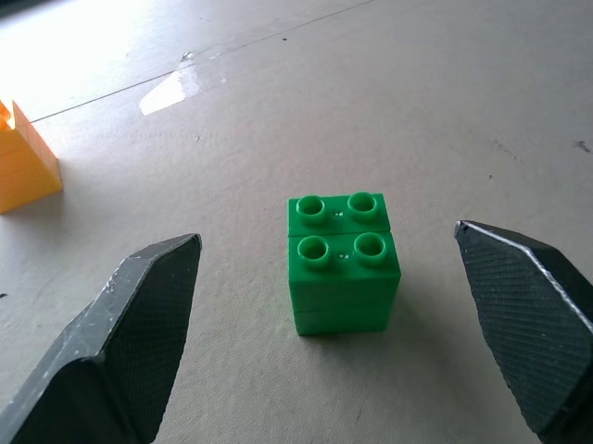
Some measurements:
**Question:** Report the longest visible dimension of the green studded plastic cube at pixel 343,265. [centimeters] Round it. Reply in plain English.
**Answer:** It measures roughly 5 centimetres.

**Question:** What would you say the width of the green studded plastic cube at pixel 343,265 is? [centimeters] Round it. Reply in plain English.
**Answer:** My estimate is 3 centimetres.

**Question:** I'd like the distance from the camera to the green studded plastic cube at pixel 343,265. [centimeters] Round it. Reply in plain English.
**Answer:** Roughly 11 centimetres.

